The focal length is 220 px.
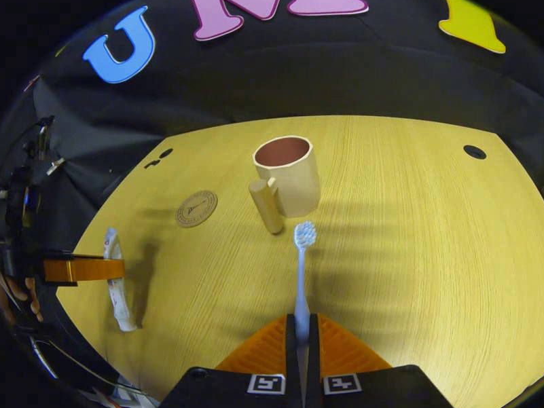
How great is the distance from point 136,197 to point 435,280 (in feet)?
2.171

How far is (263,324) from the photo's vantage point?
8.41 inches

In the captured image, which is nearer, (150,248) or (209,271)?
(209,271)

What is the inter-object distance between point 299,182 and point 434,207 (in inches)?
7.93

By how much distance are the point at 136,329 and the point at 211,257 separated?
7.81 inches

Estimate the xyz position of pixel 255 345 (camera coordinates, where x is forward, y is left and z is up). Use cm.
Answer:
(8.3, 1.1, -7.5)

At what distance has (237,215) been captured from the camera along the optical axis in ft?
1.160

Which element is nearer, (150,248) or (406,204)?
(406,204)

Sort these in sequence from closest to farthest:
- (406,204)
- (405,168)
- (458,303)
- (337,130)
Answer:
(458,303) → (406,204) → (405,168) → (337,130)

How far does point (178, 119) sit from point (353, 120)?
1.867ft

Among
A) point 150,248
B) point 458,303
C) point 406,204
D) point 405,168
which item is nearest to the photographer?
point 458,303

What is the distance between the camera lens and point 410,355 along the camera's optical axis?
136 millimetres

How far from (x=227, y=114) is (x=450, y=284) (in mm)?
700

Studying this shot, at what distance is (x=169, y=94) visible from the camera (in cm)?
54.3

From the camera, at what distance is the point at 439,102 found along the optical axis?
1.158 ft

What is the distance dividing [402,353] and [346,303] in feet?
0.310

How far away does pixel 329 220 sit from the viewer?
0.964 feet

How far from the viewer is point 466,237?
203 mm

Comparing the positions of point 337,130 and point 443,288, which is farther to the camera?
point 337,130

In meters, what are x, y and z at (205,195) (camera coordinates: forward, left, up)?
(0.418, 0.131, 0.020)

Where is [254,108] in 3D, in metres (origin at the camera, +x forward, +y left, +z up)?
(0.572, 0.057, 0.310)

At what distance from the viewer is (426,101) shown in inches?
14.55

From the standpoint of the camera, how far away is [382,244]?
243 mm
